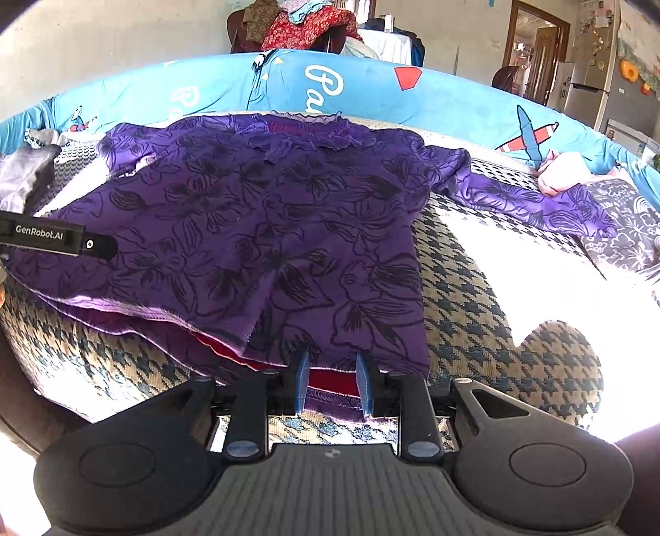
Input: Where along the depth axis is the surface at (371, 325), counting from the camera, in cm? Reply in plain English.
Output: From the lens, the surface at (371, 325) is about 20.9 cm away.
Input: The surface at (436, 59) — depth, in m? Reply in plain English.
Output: Measured from the camera, the surface at (436, 59) is 2.907 m away.
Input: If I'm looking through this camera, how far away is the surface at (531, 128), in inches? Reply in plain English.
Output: The range from the camera to the surface at (531, 128) is 20.2 in.
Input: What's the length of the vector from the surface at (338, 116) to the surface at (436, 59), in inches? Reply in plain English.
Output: The distance of the surface at (338, 116) from the surface at (436, 59) is about 145.6 in.
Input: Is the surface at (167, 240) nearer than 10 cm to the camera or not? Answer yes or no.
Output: No
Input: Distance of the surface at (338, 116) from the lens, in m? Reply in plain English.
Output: The range from the camera to the surface at (338, 116) is 0.520 m.
